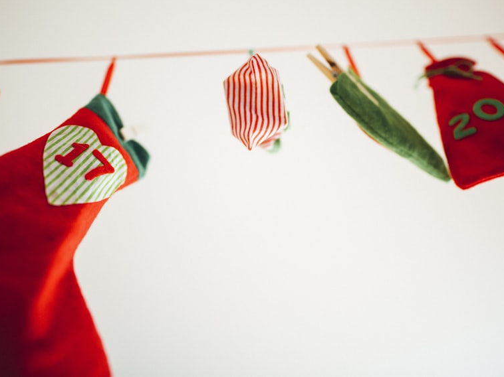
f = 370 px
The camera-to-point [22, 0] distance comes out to 16 in.
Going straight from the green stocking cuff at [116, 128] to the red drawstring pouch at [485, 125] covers 13 in.
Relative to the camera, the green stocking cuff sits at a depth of 13 in.
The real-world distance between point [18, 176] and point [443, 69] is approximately 15 in.
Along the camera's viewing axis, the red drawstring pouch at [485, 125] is 13 in out.
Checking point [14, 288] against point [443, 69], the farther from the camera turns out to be point [443, 69].
